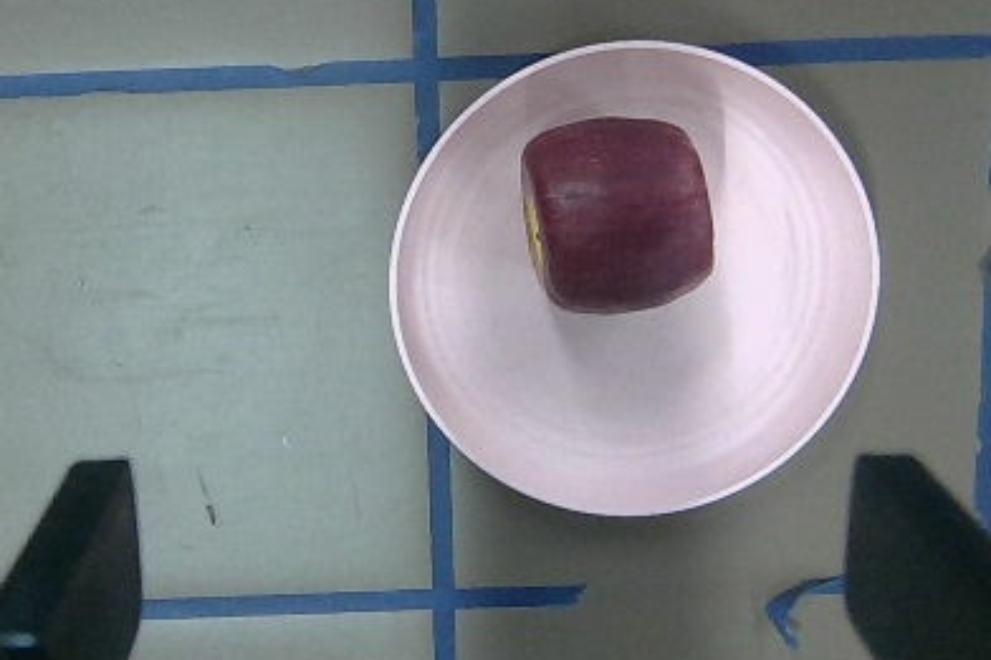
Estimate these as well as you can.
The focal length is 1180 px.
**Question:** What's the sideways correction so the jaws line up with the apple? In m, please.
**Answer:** 0.056 meters to the right.

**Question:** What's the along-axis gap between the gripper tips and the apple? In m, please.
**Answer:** Around 0.248 meters.

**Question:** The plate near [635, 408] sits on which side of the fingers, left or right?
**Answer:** Right.

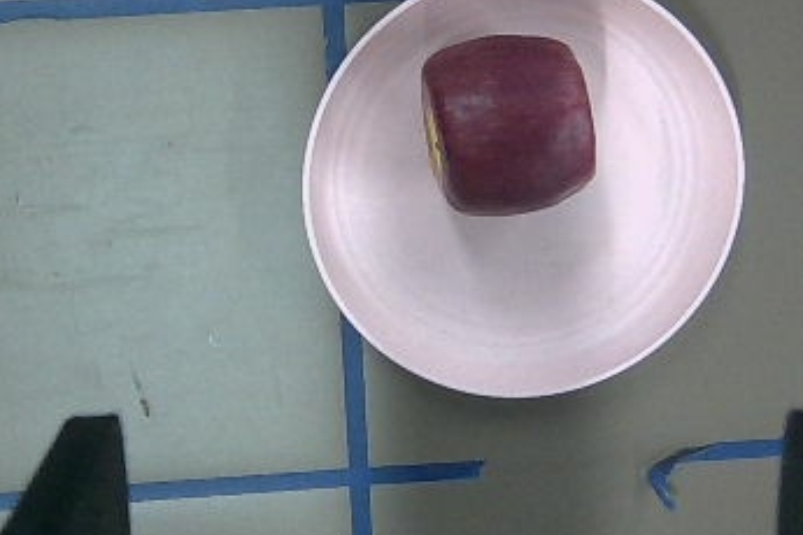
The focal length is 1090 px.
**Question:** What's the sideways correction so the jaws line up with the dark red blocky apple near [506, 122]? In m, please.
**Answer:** 0.034 meters to the right.

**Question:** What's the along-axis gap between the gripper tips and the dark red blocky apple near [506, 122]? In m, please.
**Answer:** Around 0.273 meters.

